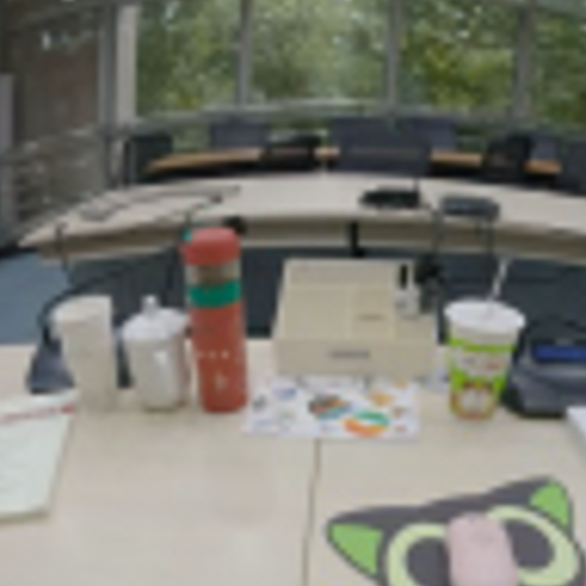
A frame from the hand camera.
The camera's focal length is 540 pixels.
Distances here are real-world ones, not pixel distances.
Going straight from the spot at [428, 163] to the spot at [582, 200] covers 0.78 meters.
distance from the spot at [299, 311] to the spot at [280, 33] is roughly 4.93 meters
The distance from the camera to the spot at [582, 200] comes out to 2.33 meters.
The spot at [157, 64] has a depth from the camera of 4.99 meters.
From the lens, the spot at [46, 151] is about 5.05 meters away.
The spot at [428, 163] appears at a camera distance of 2.65 meters.
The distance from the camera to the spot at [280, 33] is 4.93 meters.
